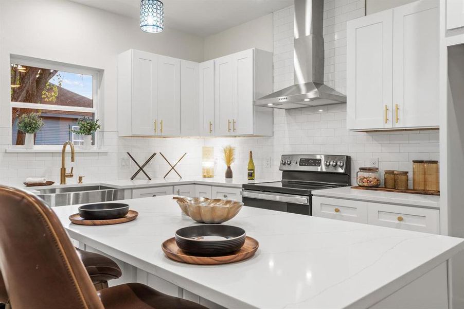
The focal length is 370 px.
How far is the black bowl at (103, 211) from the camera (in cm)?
173.3
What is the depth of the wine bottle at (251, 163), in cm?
455.5
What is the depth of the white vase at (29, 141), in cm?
385.7
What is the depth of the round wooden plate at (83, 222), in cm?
170.3
